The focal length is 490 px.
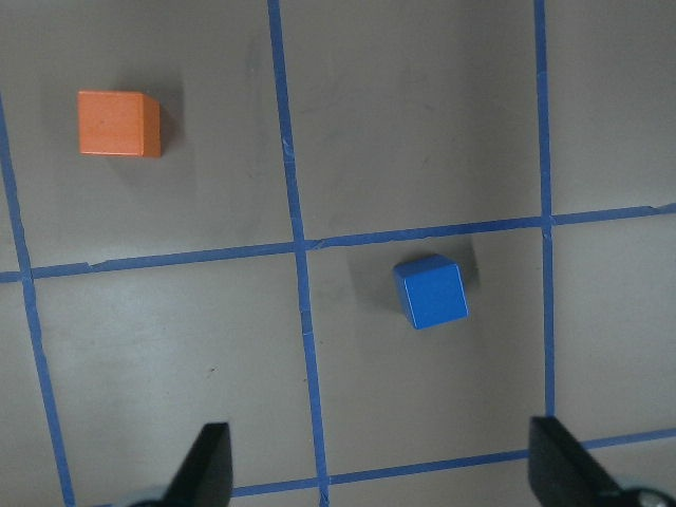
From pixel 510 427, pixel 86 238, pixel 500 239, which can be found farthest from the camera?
pixel 510 427

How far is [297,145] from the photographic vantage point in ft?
1.442

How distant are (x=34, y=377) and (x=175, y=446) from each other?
0.144m

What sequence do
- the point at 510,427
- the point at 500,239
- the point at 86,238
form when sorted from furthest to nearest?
1. the point at 510,427
2. the point at 500,239
3. the point at 86,238

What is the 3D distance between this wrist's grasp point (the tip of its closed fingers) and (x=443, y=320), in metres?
0.274

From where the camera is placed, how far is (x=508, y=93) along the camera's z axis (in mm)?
448

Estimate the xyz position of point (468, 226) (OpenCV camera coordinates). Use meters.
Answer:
(0.121, -0.026, 0.464)

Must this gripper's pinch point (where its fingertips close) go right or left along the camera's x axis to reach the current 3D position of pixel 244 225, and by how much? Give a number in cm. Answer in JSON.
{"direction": "left", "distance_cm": 9.9}

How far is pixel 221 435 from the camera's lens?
0.136 metres

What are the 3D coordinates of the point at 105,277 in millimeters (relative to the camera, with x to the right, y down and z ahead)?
(-212, 21, 442)

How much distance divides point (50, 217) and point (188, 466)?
0.388 meters

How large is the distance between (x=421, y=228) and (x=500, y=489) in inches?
11.32

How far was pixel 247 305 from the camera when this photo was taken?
457 mm

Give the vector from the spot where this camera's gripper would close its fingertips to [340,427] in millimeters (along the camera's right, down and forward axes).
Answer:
(-11, 113, 323)

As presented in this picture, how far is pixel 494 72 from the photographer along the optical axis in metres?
0.444

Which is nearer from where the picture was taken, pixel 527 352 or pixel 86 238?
pixel 86 238

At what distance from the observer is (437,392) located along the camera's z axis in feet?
1.597

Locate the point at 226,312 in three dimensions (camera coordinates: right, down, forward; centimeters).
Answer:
(-10.6, 5.4, 45.7)

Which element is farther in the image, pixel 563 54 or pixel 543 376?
pixel 543 376

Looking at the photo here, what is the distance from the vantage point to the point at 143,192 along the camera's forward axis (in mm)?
434

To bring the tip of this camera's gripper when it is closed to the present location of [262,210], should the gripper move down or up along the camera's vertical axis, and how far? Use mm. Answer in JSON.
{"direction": "up", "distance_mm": 97}

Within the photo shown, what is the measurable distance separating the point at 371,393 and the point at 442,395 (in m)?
0.071

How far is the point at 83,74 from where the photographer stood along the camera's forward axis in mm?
416

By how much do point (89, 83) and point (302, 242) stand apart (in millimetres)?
226

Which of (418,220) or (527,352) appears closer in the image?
(418,220)

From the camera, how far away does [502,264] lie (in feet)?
1.551

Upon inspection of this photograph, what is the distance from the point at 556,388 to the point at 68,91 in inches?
21.00
